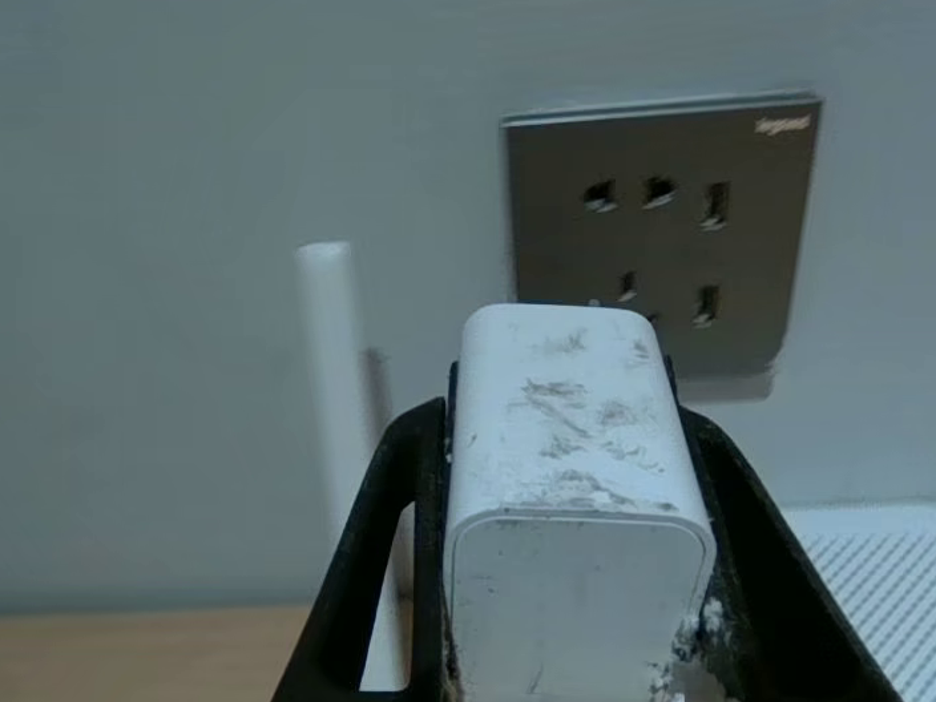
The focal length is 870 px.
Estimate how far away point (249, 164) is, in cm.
24.5
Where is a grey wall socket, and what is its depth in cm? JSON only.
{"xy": [662, 232], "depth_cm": 24.4}
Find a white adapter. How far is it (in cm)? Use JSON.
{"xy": [569, 539], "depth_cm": 8.8}
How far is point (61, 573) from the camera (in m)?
0.355
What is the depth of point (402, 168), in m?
0.244
